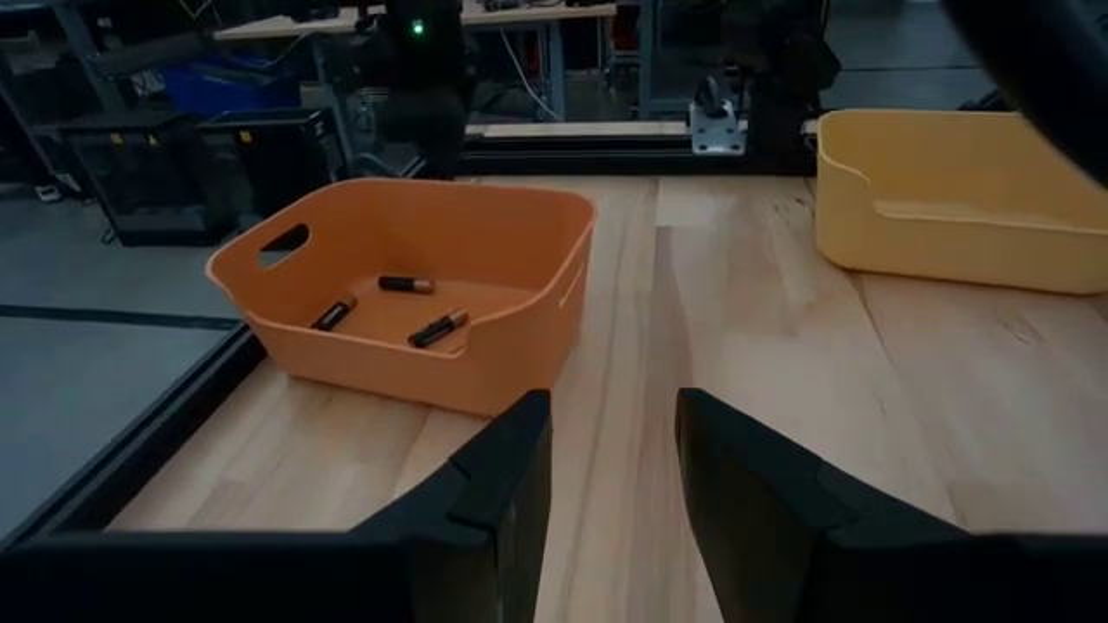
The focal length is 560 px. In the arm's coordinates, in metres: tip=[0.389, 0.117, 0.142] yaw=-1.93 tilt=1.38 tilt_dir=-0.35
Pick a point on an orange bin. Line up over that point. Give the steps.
Orange bin: pixel (416, 296)
Where the gripper would land: below the picture
Gap right in the picture ≈ -0.122 m
Gap up in the picture ≈ 0.274 m
Picture right, in the arm's axes = (cos(yaw), sin(yaw)) = (cos(-1.93), sin(-1.93)) = (-0.352, -0.936)
Picture up, in the arm's axes = (-sin(yaw), cos(yaw)) = (0.936, -0.352)
Move = gap right * picture right + gap up * picture up = -0.122 * (-0.352, -0.936) + 0.274 * (0.936, -0.352) = (0.299, 0.018) m
Target = tip + move = (0.389, 0.117) + (0.299, 0.018) = (0.688, 0.135) m
Distance to move = sqrt(0.299^2 + 0.018^2) = 0.300 m
Already lined up (within 0.02 m)? 0.300 >= 0.02, so no
